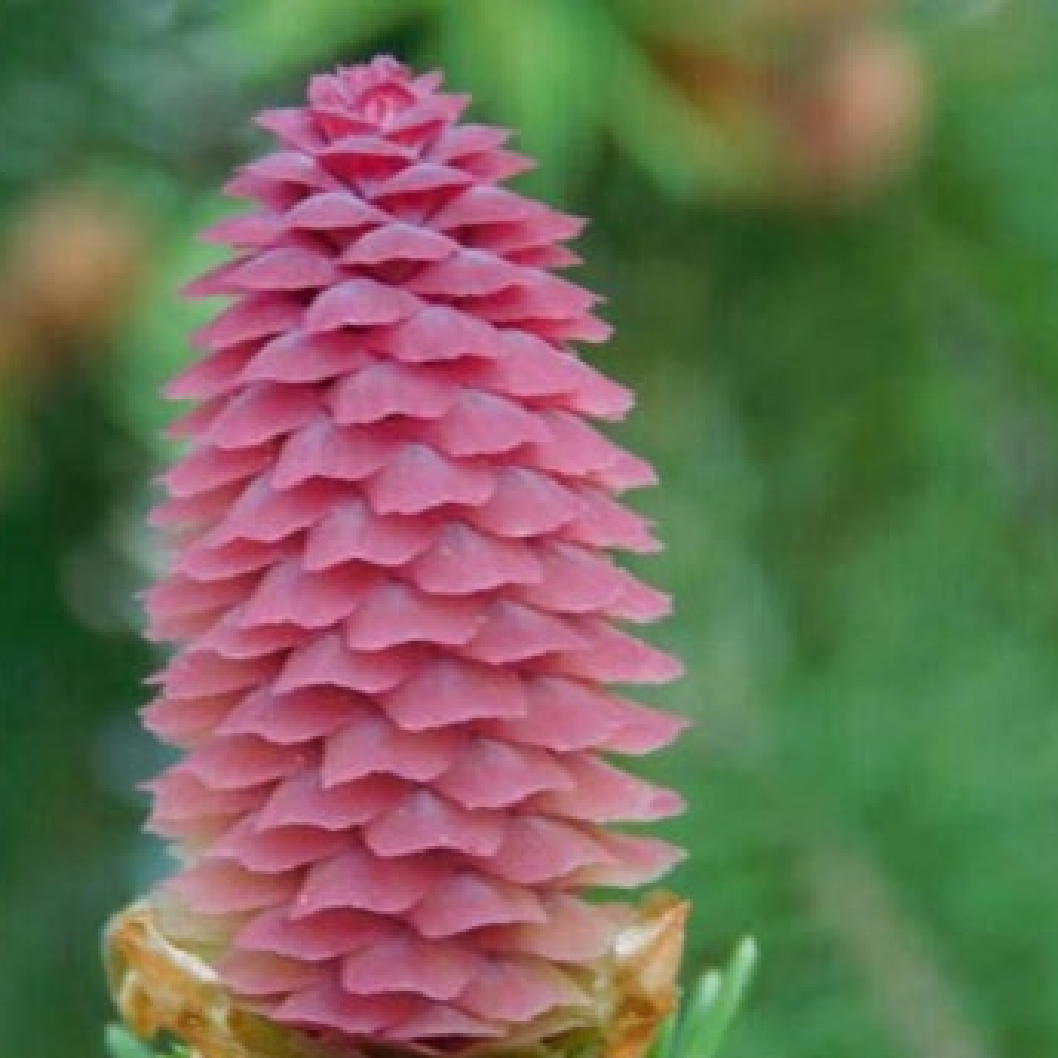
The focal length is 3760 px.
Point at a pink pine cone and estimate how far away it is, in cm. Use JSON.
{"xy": [406, 593], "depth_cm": 13.7}
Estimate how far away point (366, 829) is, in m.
0.137
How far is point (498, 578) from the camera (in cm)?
13.5
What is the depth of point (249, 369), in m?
0.138
